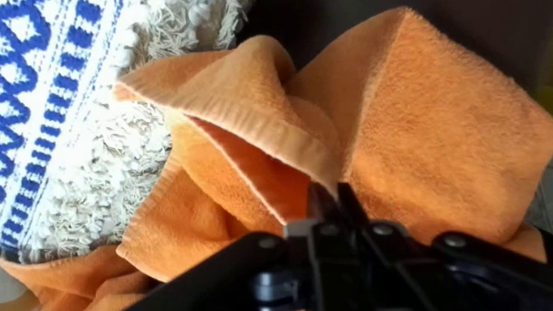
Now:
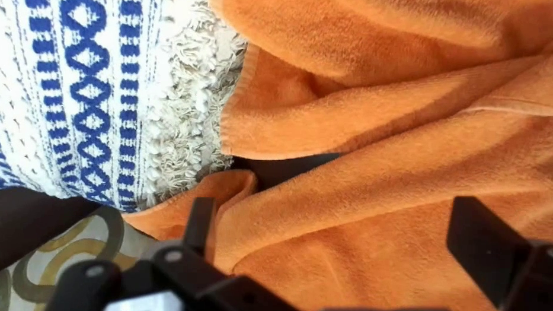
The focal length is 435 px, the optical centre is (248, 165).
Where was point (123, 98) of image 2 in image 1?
[35, 153]
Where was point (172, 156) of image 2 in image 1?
[71, 219]
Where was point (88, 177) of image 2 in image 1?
out of view
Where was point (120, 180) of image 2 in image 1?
[6, 225]
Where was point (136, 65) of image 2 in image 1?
[58, 130]
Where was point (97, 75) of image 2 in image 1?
[11, 126]
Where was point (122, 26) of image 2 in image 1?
[52, 95]
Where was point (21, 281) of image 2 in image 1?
out of view
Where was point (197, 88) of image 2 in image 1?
[115, 169]
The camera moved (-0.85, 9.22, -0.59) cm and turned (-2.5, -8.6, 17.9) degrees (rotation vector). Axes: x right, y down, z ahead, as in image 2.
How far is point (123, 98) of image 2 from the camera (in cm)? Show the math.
In image 1: (35, 153)
Lens distortion: small
Corrected for the turn = (35, 153) rotated by (2.5, 8.6, -17.9) degrees = (113, 188)
Disparity in y = 188 - 98 = 90 px
Pixels from centre = 188 - 165 = 23 px
Depth = (focal length * move down - pixels from centre * move ahead) / disparity = (435 * 9.22 - 23 * (-0.59)) / 90 = (4010.7 - (-13.57)) / 90 = 4024.27 / 90 = 44.7 cm
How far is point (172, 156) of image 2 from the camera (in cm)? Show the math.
In image 1: (71, 219)
Lens distortion: small
Corrected for the turn = (71, 219) rotated by (2.5, 8.6, -17.9) degrees = (164, 237)
Disparity in y = 237 - 156 = 81 px
Pixels from centre = 237 - 165 = 72 px
Depth = (focal length * move down - pixels from centre * move ahead) / disparity = (435 * 9.22 - 72 * (-0.59)) / 81 = (4010.7 - (-42.48)) / 81 = 4053.18 / 81 = 50.0 cm
